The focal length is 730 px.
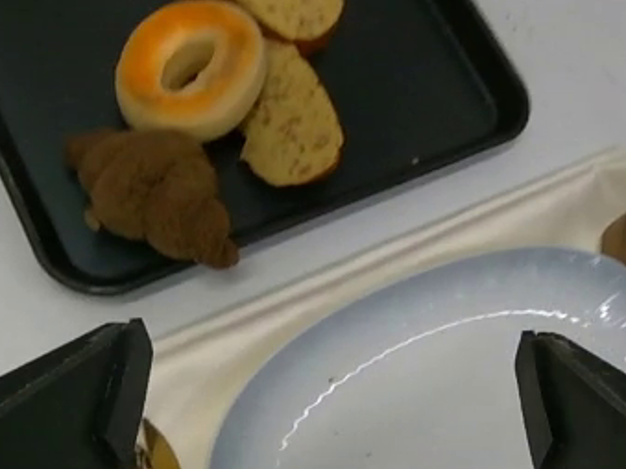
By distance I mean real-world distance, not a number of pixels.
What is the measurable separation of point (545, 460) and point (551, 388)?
0.014 meters

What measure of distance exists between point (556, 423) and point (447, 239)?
1.121 feet

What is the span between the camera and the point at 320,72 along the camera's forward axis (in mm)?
497

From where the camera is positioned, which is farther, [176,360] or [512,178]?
[512,178]

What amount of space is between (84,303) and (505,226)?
267 mm

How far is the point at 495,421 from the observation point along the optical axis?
0.425 m

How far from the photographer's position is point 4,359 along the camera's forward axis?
380 mm

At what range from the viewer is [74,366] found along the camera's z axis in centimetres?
12.3

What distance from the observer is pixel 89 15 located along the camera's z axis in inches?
18.53

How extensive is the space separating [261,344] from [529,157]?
0.799ft

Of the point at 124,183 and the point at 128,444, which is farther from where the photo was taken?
the point at 124,183

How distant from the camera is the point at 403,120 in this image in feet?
1.638

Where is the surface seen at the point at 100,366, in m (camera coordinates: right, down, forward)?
(-0.039, 0.024, 0.134)

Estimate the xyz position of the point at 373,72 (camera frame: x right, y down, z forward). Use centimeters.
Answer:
(4.3, -11.2, 50.9)

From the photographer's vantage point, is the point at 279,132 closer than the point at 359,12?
Yes

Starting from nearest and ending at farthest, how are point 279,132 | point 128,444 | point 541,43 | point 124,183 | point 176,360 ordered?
point 128,444, point 124,183, point 176,360, point 279,132, point 541,43

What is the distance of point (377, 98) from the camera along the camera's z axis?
0.501m

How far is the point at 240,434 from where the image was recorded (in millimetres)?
367

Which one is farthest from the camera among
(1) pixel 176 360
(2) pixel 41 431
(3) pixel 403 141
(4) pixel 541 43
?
(4) pixel 541 43

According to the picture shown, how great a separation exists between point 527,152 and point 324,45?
16.3 centimetres

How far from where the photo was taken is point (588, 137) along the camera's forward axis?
0.538m

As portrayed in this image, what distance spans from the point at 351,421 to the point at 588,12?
0.398m

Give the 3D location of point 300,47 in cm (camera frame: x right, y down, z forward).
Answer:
(-0.8, -12.3, 48.4)
